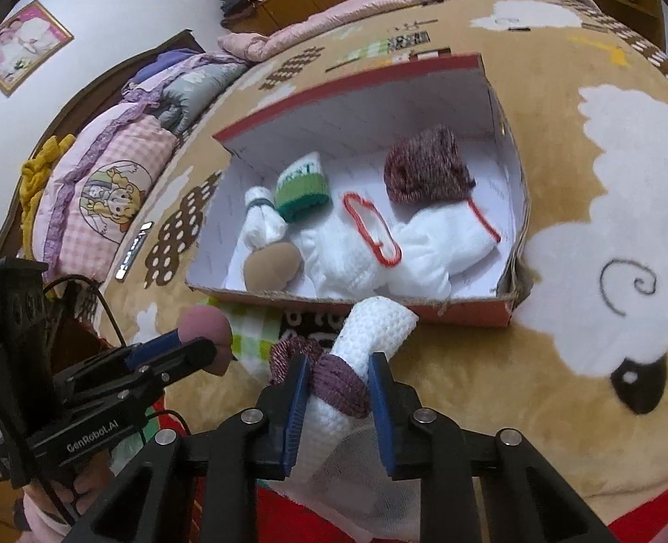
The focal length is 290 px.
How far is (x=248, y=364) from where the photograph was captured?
0.246 metres

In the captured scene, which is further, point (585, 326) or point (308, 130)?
point (308, 130)

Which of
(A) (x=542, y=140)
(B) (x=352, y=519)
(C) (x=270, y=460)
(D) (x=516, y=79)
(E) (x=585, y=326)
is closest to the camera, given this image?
(C) (x=270, y=460)

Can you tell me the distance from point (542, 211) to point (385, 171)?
125 mm

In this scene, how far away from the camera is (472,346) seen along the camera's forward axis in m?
0.158

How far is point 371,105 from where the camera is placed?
0.695 feet

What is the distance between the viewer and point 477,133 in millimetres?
206

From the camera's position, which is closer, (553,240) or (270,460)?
(270,460)

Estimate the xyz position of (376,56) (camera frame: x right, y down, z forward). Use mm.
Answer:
(79, -428, 449)

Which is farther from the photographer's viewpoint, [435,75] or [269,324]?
[269,324]

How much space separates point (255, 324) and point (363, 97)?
219mm

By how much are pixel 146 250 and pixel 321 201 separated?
47.6 centimetres

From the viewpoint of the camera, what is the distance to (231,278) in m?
0.299

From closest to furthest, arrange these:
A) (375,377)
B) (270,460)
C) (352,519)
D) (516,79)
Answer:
(270,460) < (375,377) < (352,519) < (516,79)

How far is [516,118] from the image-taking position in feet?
0.689

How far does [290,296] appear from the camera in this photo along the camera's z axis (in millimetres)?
182

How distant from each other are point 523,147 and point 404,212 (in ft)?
0.415

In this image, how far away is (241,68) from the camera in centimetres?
105.0

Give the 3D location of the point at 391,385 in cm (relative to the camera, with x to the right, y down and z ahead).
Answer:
(2.0, 3.9, 9.2)

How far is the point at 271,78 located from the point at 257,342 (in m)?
0.825

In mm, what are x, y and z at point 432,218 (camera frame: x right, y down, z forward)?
(63, -34, 175)

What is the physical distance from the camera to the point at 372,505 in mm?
148

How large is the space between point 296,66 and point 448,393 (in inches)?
34.02
